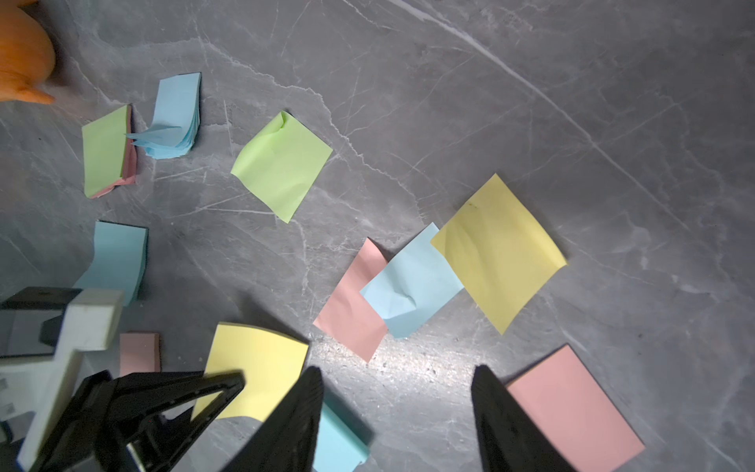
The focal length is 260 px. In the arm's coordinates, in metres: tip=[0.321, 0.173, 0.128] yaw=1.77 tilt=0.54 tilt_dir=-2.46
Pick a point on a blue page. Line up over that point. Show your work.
Blue page: pixel (415, 286)
Going straight down, the gripper lands at: (429, 302)
Error right in the image: about -0.011 m
Error up in the image: about 0.011 m
Image right, in the arm's axes = (cos(yaw), sin(yaw)) = (cos(1.77), sin(1.77)) = (-0.198, 0.980)
Image up, in the arm's axes = (-sin(yaw), cos(yaw)) = (-0.980, -0.198)
Move = error right * image right + error up * image up = -0.011 * (-0.198, 0.980) + 0.011 * (-0.980, -0.198) = (-0.009, -0.013) m
Goal = tip + move = (0.321, 0.173) + (-0.009, -0.013) = (0.312, 0.160) m
Distance to move = sqrt((-0.009)^2 + (-0.013)^2) = 0.016 m
Lined up already (within 0.02 m)? 0.016 < 0.02, so yes
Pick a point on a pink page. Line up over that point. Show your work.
Pink page: pixel (557, 392)
Going straight down, the gripper lands at: (429, 302)
Error right in the image: about 0.089 m
Error up in the image: about -0.054 m
Image right, in the arm's axes = (cos(yaw), sin(yaw)) = (cos(1.77), sin(1.77)) = (-0.198, 0.980)
Image up, in the arm's axes = (-sin(yaw), cos(yaw)) = (-0.980, -0.198)
Move = error right * image right + error up * image up = 0.089 * (-0.198, 0.980) + (-0.054) * (-0.980, -0.198) = (0.035, 0.098) m
Goal = tip + move = (0.321, 0.173) + (0.035, 0.098) = (0.356, 0.271) m
Distance to move = sqrt(0.035^2 + 0.098^2) = 0.104 m
Lined up already (within 0.02 m)? 0.104 >= 0.02, so no
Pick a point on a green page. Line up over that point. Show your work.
Green page: pixel (279, 164)
Going straight down, the gripper lands at: (429, 302)
Error right in the image: about -0.135 m
Error up in the image: about 0.107 m
Image right, in the arm's axes = (cos(yaw), sin(yaw)) = (cos(1.77), sin(1.77)) = (-0.198, 0.980)
Image up, in the arm's axes = (-sin(yaw), cos(yaw)) = (-0.980, -0.198)
Move = error right * image right + error up * image up = -0.135 * (-0.198, 0.980) + 0.107 * (-0.980, -0.198) = (-0.078, -0.153) m
Goal = tip + move = (0.321, 0.173) + (-0.078, -0.153) = (0.243, 0.020) m
Distance to move = sqrt((-0.078)^2 + (-0.153)^2) = 0.172 m
Lined up already (within 0.02 m)? 0.172 >= 0.02, so no
